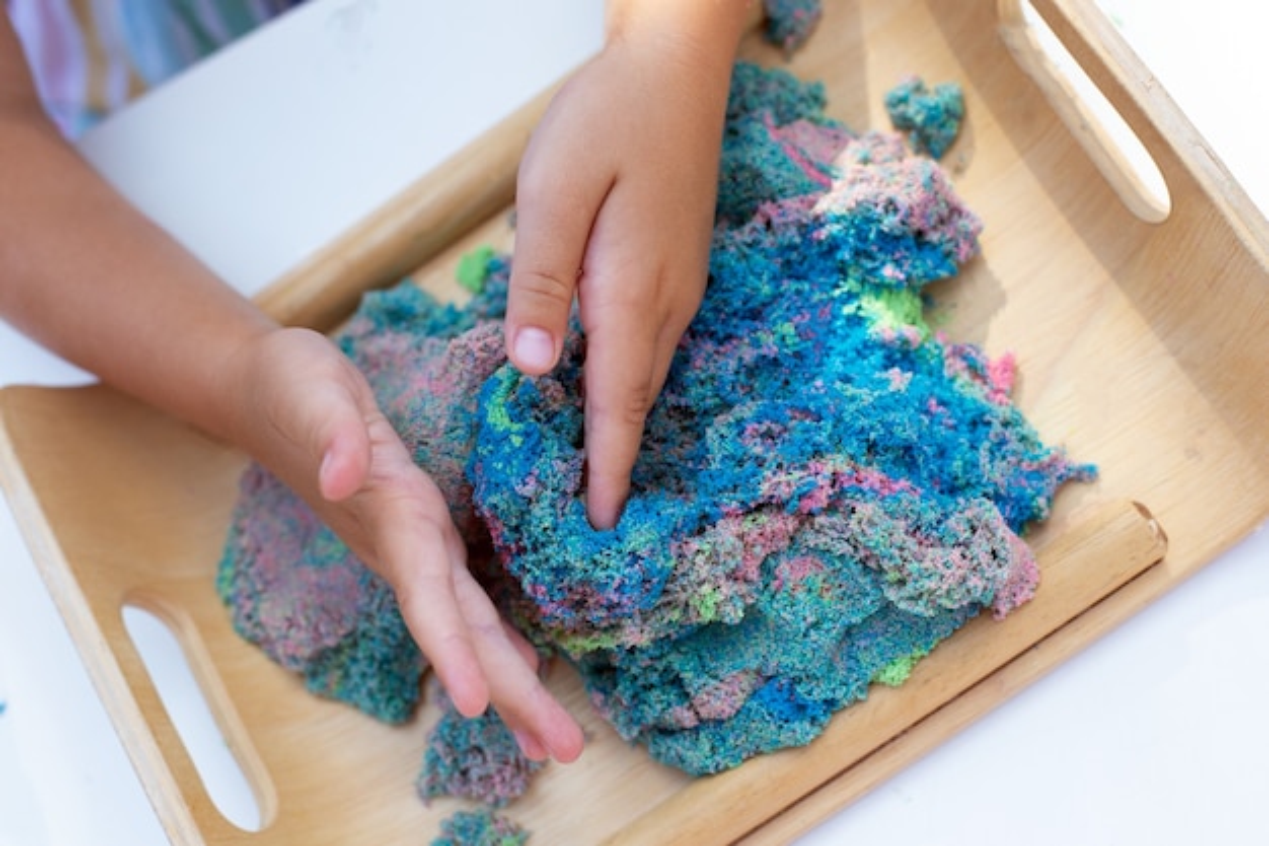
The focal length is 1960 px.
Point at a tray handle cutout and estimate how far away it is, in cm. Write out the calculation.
Position in the image: (199, 713)
Endpoints: (138, 597), (260, 830)
Apparent span = sqrt((260 - 138)^2 + (830 - 597)^2) = 263 px
Actual span ≈ 8.2 cm
Depth = focal length * actual span / apparent span = 1960 * 8.2 / 263 = 61.1 cm
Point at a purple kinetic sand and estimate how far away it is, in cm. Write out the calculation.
Position in the image: (738, 455)
Endpoints: (264, 638), (1006, 358)
Apparent span = sqrt((1006 - 264)^2 + (638 - 358)^2) = 793 px
Actual span ≈ 22.0 cm
Depth = focal length * actual span / apparent span = 1960 * 22.0 / 793 = 54.4 cm
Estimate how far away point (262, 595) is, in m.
0.60
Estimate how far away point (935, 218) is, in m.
0.57
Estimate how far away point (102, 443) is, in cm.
61.5
